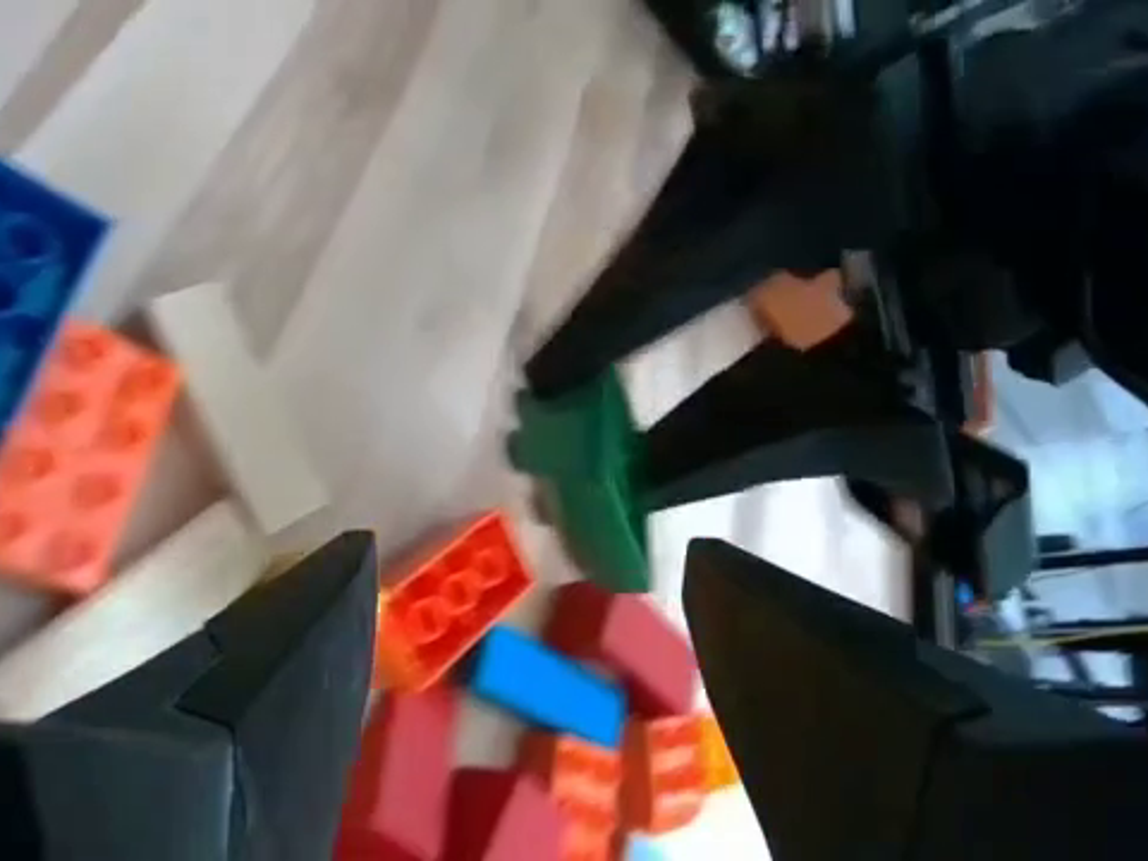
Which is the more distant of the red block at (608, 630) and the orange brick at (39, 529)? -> red block
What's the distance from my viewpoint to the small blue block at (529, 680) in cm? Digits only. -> 27.6
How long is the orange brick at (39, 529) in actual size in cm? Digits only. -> 6.4
